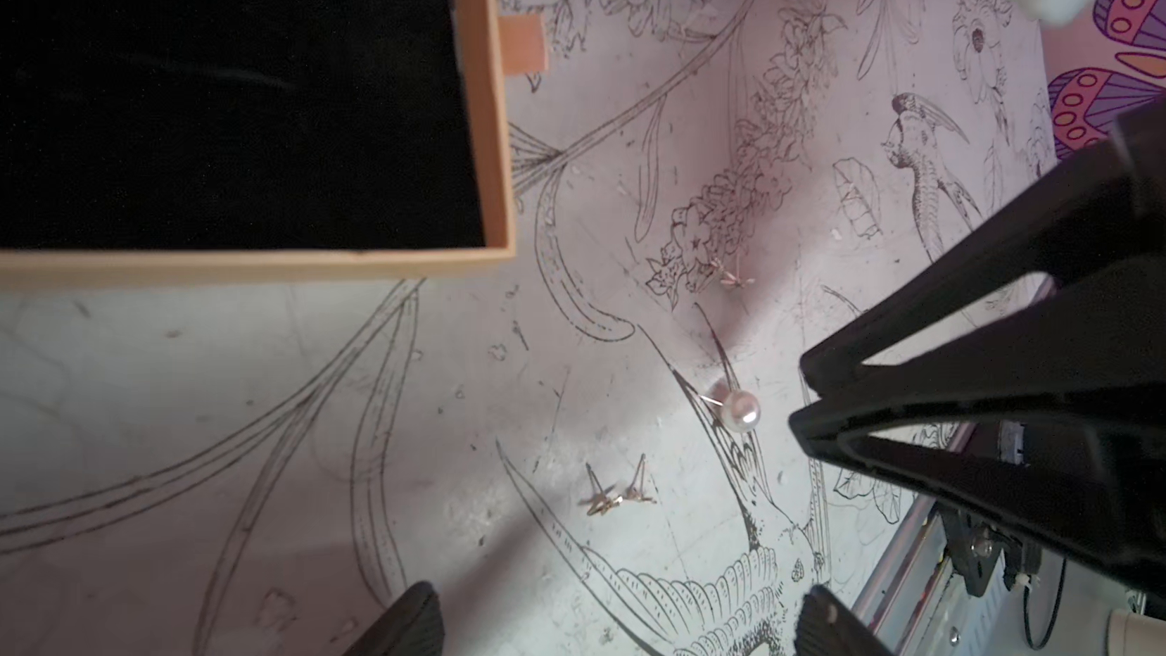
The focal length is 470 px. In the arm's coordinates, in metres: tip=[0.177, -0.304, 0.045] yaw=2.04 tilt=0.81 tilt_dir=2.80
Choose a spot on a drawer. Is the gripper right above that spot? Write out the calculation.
Drawer: at (212, 91)
Where the gripper would land: (536, 555)
Error right in the picture ≈ -0.066 m
Error up in the picture ≈ 0.085 m
Picture right, in the arm's axes = (cos(yaw), sin(yaw)) = (cos(2.04), sin(2.04)) = (-0.452, 0.892)
Picture up, in the arm's axes = (-sin(yaw), cos(yaw)) = (-0.892, -0.452)
Move = error right × picture right + error up × picture up = -0.066 × (-0.452, 0.892) + 0.085 × (-0.892, -0.452) = (-0.046, -0.097) m
Goal = tip + move = (0.177, -0.304) + (-0.046, -0.097) = (0.131, -0.401) m
Distance to move = √((-0.046)² + (-0.097)²) = 0.107 m
Lined up (within 0.02 m)? 0.107 ≥ 0.02, so no
